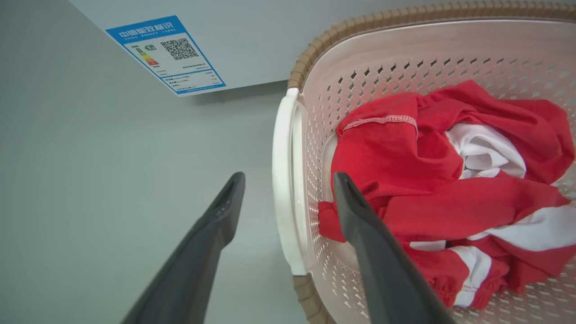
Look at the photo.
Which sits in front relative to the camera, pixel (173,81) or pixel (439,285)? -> pixel (439,285)
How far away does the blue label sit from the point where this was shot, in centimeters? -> about 23.3 centimeters
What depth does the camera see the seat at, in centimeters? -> I can't find the seat in this picture.
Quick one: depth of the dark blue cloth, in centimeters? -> I'd need a view that shows the dark blue cloth, and this one doesn't.
